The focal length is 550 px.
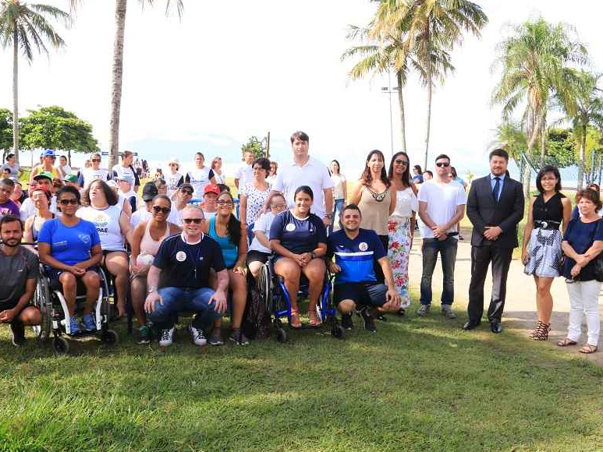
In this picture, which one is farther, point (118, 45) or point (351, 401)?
point (118, 45)

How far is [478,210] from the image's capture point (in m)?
6.09

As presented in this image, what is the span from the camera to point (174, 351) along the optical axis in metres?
4.92

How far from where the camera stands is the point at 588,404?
4071 mm

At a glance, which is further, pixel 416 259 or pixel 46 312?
pixel 416 259

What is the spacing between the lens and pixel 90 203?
20.2 feet

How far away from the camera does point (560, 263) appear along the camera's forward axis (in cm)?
554

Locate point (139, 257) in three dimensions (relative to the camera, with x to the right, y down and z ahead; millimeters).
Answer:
(-1662, 324, 5596)

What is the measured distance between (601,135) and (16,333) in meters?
40.3

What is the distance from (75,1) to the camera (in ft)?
41.8

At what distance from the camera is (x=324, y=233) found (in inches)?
225

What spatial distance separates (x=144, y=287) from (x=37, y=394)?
1.69 metres

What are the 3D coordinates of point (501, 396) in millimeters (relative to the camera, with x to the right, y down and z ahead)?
(1511, 1285, 4141)

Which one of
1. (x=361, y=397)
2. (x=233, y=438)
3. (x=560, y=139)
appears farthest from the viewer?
(x=560, y=139)

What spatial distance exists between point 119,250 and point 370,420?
3.51 metres

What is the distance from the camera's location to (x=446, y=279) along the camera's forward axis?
6647mm

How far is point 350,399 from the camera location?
397 cm

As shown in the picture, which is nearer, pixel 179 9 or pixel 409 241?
pixel 409 241

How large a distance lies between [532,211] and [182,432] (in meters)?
4.28

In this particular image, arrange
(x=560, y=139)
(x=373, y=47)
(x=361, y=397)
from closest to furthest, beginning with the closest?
(x=361, y=397), (x=373, y=47), (x=560, y=139)

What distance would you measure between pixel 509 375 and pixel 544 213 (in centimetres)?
193

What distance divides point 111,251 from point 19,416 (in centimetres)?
280

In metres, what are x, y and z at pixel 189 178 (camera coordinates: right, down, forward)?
(-2.19, -0.93, 10.65)
